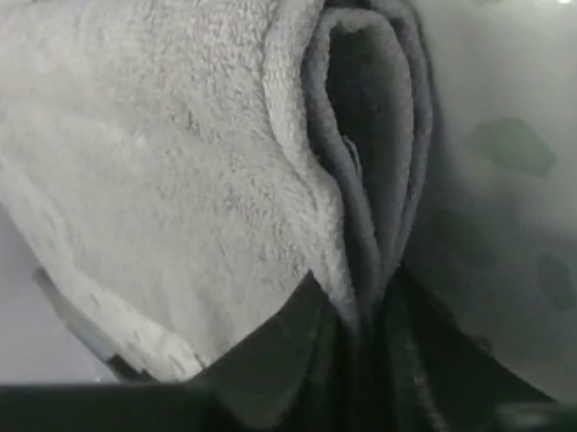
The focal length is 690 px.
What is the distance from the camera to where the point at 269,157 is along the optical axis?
11.9cm

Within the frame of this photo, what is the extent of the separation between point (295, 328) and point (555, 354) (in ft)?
0.166

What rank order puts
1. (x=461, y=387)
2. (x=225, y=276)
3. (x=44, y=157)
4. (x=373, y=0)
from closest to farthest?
1. (x=461, y=387)
2. (x=373, y=0)
3. (x=225, y=276)
4. (x=44, y=157)

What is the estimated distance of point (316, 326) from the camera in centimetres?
10.3

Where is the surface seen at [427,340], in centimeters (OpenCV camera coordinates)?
(1.9, 1.7, 9.5)

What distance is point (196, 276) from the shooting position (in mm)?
206

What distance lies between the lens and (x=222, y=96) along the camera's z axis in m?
0.122

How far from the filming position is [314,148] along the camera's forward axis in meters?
0.110

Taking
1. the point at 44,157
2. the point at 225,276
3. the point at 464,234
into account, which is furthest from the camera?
the point at 44,157

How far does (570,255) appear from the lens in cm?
10.2

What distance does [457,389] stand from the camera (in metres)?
0.077

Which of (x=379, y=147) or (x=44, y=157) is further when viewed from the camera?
(x=44, y=157)

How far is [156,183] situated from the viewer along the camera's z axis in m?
0.190

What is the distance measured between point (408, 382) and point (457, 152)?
0.144 ft

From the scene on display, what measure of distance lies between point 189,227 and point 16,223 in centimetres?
52.0

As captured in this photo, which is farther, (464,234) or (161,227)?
(161,227)

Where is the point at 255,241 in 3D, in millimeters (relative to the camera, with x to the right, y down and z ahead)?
(-7, 6, 159)

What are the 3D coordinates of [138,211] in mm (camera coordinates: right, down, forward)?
(-45, -1, 215)

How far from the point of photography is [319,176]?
109mm

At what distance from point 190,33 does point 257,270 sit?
6.4 cm

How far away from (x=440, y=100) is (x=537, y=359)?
54 mm

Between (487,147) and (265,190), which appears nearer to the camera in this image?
(487,147)

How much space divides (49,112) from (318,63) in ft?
0.492
